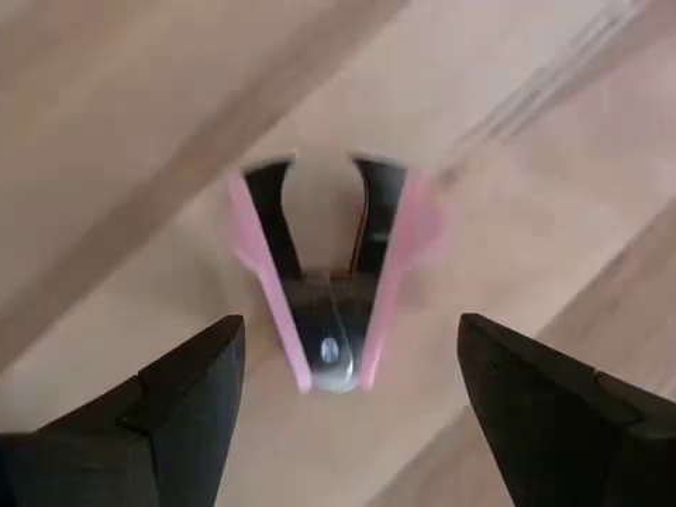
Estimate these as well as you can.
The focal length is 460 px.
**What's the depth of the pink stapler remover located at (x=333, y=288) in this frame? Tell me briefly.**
Its depth is about 11.6 cm.

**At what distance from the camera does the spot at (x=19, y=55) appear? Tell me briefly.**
Estimated at 13.4 cm.

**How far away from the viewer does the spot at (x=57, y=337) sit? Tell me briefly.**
Approximately 13.2 cm.

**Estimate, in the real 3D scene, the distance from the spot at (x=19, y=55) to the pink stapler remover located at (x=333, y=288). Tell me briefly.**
I get 12.1 cm.

